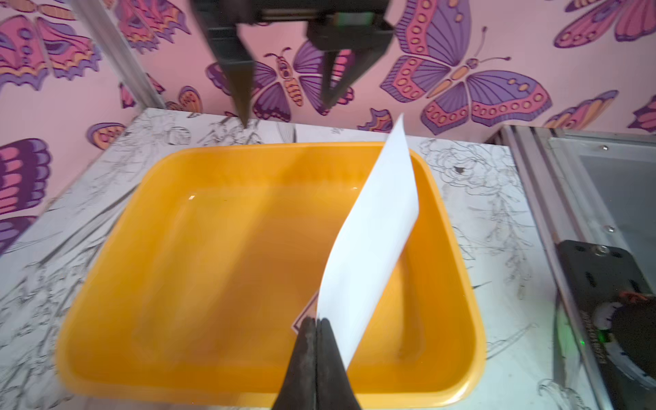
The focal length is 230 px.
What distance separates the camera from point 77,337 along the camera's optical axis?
0.197m

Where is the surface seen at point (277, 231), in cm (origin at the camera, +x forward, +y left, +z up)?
(31.4, 5.5, -3.9)

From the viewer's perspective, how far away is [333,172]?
0.327 meters

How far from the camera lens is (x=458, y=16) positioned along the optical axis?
12.11 inches

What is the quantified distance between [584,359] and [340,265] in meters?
0.300

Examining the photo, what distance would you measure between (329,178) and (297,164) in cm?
5.0

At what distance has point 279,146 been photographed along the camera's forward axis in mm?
303

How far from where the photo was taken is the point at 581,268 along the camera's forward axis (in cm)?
25.9

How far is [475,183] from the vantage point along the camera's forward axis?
34.4 centimetres

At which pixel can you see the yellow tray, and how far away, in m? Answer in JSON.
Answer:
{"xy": [213, 248], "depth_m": 0.304}

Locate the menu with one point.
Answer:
(376, 228)

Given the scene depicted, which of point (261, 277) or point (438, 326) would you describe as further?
point (261, 277)

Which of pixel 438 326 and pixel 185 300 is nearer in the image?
pixel 438 326

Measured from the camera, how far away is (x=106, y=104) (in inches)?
17.99

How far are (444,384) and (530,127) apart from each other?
0.442 meters

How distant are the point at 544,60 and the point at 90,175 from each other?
0.732 meters

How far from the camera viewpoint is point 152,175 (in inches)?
11.44

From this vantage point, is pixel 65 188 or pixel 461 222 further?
pixel 65 188

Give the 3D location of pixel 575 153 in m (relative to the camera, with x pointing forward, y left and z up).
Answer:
(0.360, -0.405, 0.070)
